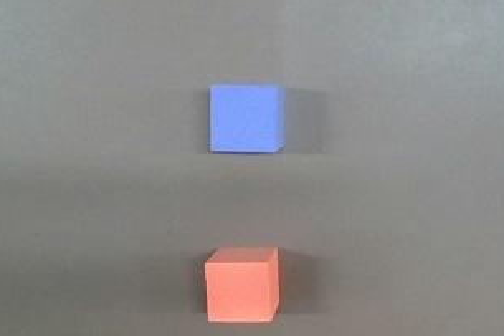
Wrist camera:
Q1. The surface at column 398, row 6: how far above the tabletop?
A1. approx. 0 mm

